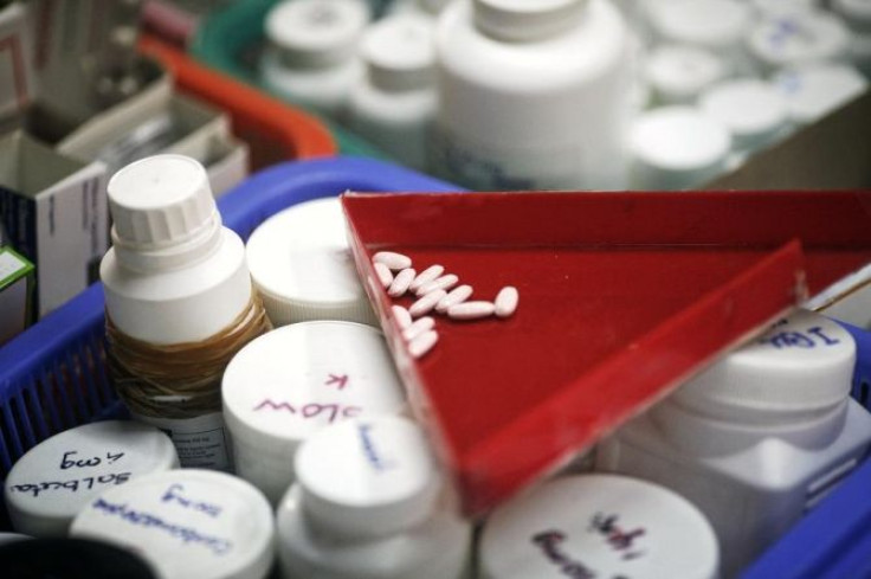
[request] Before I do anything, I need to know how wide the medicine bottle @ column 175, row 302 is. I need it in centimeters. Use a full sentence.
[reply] The physical width of the medicine bottle @ column 175, row 302 comes out to 4.8cm.
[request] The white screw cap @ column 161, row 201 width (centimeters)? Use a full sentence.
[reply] The white screw cap @ column 161, row 201 has a width of 3.2cm.
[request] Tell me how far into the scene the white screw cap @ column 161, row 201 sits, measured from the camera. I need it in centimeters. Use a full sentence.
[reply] The white screw cap @ column 161, row 201 sits 52.6cm from the camera.
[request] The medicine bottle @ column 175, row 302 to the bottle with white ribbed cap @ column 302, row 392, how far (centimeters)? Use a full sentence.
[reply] A string stretched from the medicine bottle @ column 175, row 302 to the bottle with white ribbed cap @ column 302, row 392 would measure 5.0cm.
